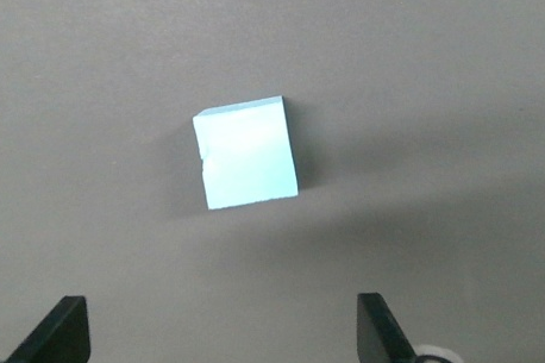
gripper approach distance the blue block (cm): 12.8
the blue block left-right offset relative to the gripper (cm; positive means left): -0.7
